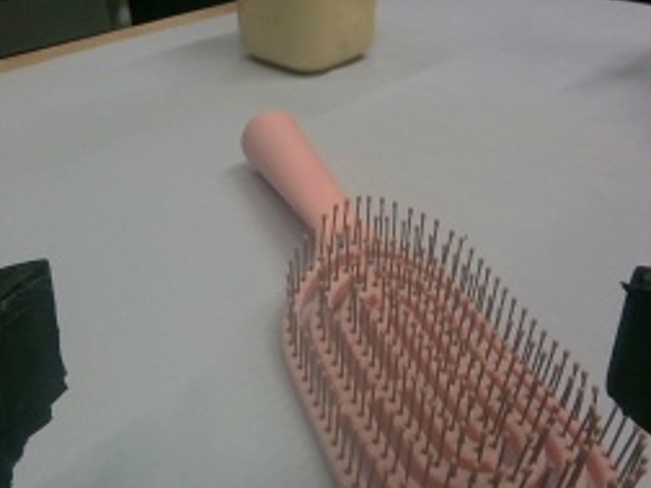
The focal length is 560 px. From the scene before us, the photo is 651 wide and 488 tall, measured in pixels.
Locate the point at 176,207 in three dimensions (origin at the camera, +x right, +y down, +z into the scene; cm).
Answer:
(-7.1, -1.7, 26.1)

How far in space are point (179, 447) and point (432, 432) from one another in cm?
7.2

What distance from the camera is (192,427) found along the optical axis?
0.537ft

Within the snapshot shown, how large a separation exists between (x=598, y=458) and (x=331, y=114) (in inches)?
10.00

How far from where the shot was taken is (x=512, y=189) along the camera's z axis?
0.286 meters

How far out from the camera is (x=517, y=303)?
218mm

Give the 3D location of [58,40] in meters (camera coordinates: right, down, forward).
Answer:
(-0.859, -0.655, 1.751)

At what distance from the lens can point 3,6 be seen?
1.597 m

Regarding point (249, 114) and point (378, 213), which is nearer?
point (378, 213)

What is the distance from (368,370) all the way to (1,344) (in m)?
0.116

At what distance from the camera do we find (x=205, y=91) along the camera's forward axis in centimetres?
38.0

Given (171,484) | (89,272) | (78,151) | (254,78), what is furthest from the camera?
(254,78)

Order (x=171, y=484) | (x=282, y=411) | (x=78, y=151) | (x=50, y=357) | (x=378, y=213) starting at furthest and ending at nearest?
(x=78, y=151) → (x=378, y=213) → (x=282, y=411) → (x=171, y=484) → (x=50, y=357)

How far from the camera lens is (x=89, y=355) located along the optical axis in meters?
0.184

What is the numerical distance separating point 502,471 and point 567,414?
3.1 centimetres

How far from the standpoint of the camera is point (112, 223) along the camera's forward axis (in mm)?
248

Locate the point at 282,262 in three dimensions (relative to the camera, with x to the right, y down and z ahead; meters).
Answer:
(-0.018, 0.008, 0.231)

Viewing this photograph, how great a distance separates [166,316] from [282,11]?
263mm

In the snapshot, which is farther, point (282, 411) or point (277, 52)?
point (277, 52)

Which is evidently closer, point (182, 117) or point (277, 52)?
point (182, 117)

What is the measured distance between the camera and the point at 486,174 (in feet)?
0.979

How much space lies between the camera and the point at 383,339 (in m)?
0.180

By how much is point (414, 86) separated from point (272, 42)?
10.6 centimetres
